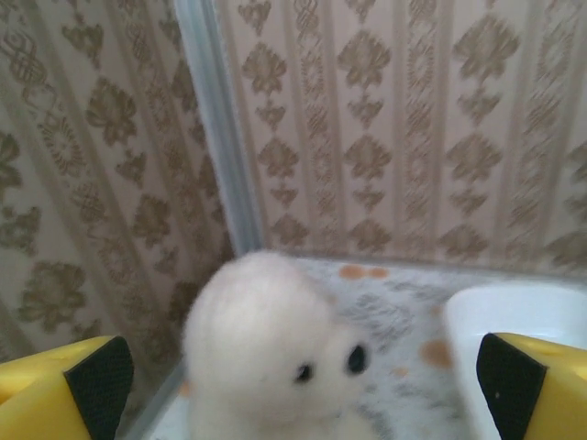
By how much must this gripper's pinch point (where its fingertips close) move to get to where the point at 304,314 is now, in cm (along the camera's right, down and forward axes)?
(0.3, 2.3, 12.5)

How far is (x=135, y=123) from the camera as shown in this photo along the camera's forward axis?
41.3 centimetres

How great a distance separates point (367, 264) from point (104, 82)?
0.43 m

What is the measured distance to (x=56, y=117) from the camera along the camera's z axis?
1.063 ft

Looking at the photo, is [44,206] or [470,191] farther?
[470,191]

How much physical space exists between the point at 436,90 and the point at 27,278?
486 mm

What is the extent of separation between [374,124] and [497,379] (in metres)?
0.45

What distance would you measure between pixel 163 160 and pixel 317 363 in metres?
0.34

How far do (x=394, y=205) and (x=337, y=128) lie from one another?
147 millimetres

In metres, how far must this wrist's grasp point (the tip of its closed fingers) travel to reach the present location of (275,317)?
0.12

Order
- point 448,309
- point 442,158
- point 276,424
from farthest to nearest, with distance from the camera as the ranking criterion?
1. point 442,158
2. point 448,309
3. point 276,424

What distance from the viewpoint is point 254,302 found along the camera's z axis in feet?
0.68

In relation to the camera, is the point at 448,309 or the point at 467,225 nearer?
the point at 448,309

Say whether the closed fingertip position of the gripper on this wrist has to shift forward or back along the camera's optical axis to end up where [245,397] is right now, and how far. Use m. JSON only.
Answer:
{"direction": "forward", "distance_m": 0.107}

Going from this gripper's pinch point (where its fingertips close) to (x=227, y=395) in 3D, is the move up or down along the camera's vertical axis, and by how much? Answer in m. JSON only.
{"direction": "down", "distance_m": 0.064}

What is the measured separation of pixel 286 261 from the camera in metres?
0.24

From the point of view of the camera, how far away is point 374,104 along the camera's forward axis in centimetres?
48.3

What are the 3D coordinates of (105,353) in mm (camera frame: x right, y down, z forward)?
(-45, 31, 84)

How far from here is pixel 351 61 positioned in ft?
1.53

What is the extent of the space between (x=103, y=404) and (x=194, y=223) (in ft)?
1.52

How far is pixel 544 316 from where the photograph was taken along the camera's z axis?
1.263 feet

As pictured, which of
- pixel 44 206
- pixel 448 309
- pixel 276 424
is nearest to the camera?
pixel 276 424

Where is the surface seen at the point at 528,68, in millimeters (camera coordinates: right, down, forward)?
(267, -175, 407)

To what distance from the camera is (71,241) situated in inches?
13.67

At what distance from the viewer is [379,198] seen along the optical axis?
21.70 inches

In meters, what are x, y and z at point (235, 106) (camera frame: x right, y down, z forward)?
(-0.095, -0.176, 0.552)

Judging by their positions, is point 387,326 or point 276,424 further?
point 387,326
